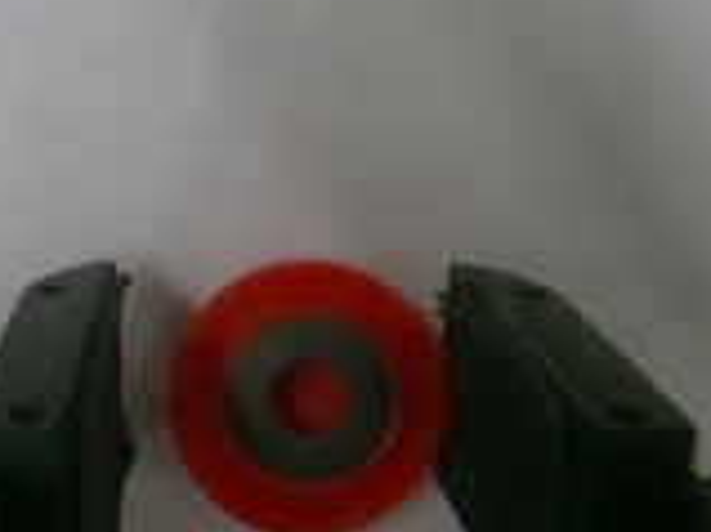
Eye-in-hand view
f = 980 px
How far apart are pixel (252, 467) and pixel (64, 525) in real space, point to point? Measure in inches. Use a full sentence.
The estimated distance from pixel (64, 525) to pixel (252, 467) is 1.4 inches.

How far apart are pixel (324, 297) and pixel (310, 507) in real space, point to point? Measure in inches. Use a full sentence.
The estimated distance from pixel (310, 507) to pixel (324, 297) is 0.9 inches.

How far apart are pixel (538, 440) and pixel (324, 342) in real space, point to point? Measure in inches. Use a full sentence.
The estimated distance from pixel (324, 342) to pixel (538, 440) is 1.3 inches.

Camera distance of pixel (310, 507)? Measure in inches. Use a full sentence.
Measured from the camera, pixel (310, 507) is 4.0 inches away.

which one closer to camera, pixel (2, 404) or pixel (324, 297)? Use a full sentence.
Out of pixel (2, 404) and pixel (324, 297), closest to the camera is pixel (2, 404).

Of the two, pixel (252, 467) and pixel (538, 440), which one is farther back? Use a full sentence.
Comparing pixel (538, 440) and pixel (252, 467), the more distant object is pixel (252, 467).

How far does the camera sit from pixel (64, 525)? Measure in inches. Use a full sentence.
Along the camera's viewing axis, pixel (64, 525) is 2.6 inches out.

